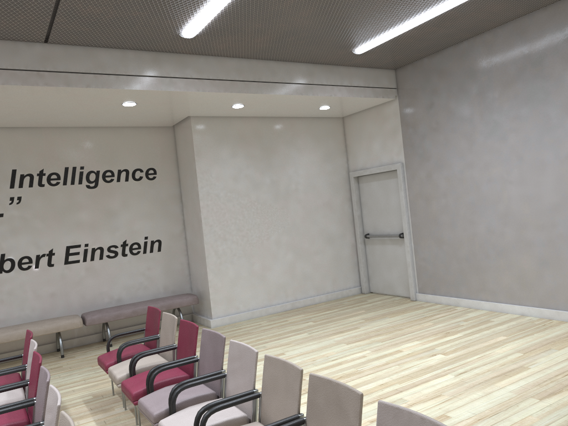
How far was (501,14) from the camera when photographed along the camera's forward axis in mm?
6277

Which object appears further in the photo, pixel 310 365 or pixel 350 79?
pixel 350 79

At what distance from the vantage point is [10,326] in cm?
713

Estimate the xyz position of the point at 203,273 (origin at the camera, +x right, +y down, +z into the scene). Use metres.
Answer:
(-1.35, 1.02, 8.29)

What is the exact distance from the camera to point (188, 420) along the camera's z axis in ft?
10.7

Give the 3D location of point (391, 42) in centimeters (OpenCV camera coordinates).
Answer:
(152, -242, 695)

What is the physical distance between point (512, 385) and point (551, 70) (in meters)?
3.99

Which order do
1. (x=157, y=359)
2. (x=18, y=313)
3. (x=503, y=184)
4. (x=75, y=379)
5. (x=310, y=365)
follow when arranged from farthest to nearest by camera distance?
(x=18, y=313) > (x=503, y=184) > (x=75, y=379) > (x=310, y=365) > (x=157, y=359)

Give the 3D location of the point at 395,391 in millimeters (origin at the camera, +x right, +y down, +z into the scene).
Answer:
(1049, 1677, 4639)

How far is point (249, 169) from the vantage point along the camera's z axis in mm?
8648

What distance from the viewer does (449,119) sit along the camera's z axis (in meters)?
7.59

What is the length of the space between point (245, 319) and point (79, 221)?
3.18 metres

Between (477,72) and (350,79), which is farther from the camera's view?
(350,79)

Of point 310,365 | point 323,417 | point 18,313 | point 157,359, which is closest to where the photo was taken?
point 323,417

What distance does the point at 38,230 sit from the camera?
301 inches

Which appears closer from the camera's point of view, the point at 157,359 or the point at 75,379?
the point at 157,359

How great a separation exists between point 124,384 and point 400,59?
246 inches

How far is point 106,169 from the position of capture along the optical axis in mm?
8215

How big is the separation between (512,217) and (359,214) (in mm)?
3273

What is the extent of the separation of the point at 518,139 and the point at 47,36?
6039mm

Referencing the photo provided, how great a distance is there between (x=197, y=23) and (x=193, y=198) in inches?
138

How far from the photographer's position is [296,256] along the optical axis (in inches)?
357

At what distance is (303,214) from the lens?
918cm
